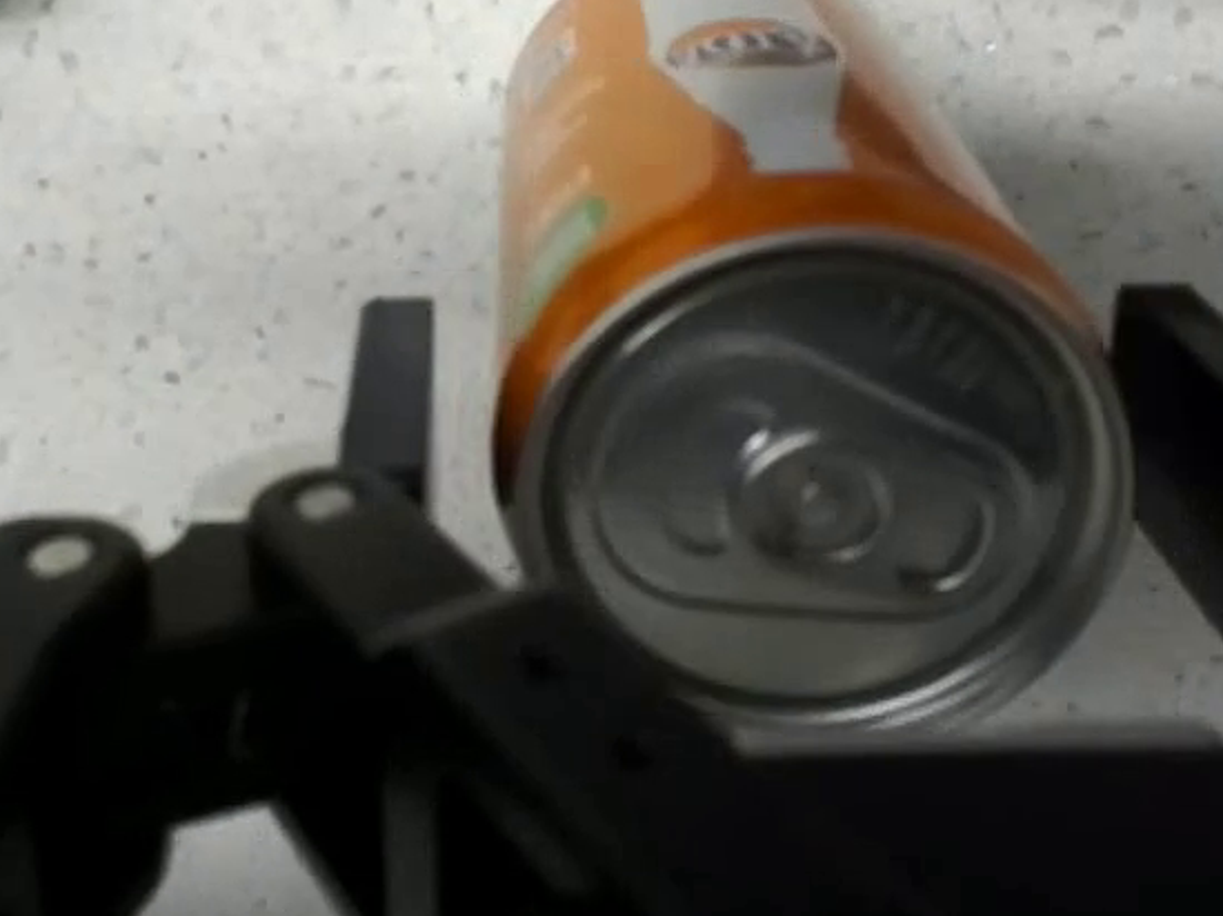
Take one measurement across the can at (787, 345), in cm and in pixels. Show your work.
Physical size ~ 5.5 cm
Edges: (517, 549), (995, 190)
Apparent size = sqrt((995 - 517)**2 + (549 - 190)**2) = 598 px
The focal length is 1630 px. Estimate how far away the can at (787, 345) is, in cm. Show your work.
Distance from the camera = focal length * physical size / apparent size = 1630 * 5.5 / 598 = 15.0 cm
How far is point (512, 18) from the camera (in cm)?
23.1
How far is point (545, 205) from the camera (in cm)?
16.7
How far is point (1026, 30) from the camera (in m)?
0.228
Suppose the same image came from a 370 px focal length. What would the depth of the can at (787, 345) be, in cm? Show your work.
Distance from the camera = focal length * physical size / apparent size = 370 * 5.5 / 598 = 3.4 cm
